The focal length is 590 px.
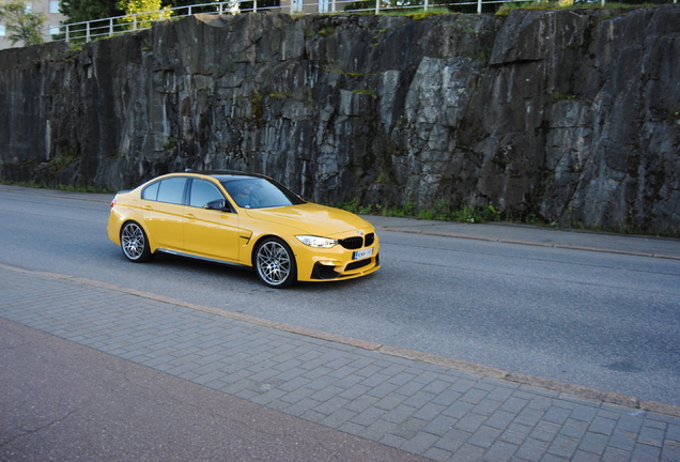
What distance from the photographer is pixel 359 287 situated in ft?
27.7

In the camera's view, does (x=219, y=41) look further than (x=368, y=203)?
Yes

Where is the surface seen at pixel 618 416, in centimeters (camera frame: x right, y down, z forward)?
(193, 129, 410)

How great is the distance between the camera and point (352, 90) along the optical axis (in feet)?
69.3

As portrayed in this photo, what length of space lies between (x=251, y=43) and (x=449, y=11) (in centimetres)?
821

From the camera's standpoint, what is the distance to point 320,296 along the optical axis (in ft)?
25.7

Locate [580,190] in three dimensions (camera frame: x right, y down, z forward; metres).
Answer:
(6.65, -1.11, 16.36)

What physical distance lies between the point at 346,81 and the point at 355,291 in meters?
14.6

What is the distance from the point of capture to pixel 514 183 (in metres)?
17.5

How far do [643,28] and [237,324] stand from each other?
48.8ft

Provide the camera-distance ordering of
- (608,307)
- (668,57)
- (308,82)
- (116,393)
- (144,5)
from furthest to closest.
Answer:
(144,5) → (308,82) → (668,57) → (608,307) → (116,393)

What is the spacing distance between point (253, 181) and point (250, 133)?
1446 centimetres

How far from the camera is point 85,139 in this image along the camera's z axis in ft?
101

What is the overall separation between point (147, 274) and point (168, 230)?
0.79 m

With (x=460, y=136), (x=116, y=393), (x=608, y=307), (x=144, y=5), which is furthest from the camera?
(x=144, y=5)

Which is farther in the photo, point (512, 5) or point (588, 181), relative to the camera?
point (512, 5)

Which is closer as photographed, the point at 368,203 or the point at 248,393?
the point at 248,393

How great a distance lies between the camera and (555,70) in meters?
17.2

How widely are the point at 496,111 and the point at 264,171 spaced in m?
9.29

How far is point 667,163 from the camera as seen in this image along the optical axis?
49.7ft

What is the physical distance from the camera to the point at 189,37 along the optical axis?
86.3 feet

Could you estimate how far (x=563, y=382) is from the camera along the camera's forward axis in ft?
15.8

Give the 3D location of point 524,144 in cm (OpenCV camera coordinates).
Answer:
(544, -254, 1742)
